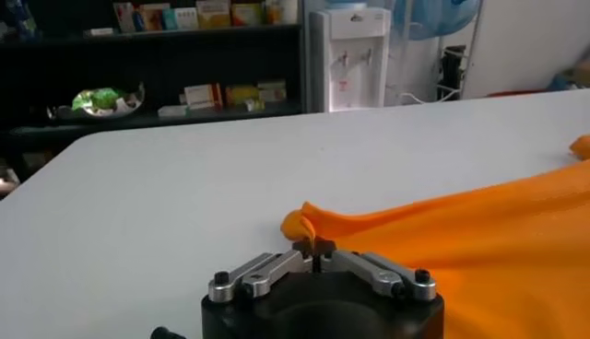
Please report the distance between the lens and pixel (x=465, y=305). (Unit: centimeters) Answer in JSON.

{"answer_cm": 21.0}

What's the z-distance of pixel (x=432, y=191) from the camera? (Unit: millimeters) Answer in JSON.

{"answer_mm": 279}

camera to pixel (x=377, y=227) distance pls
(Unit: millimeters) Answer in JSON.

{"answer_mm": 256}

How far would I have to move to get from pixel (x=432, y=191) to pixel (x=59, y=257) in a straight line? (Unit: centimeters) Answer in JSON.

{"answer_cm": 31.6}

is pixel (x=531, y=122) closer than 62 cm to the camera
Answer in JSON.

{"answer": true}

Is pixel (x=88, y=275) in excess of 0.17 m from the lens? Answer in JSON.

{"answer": true}

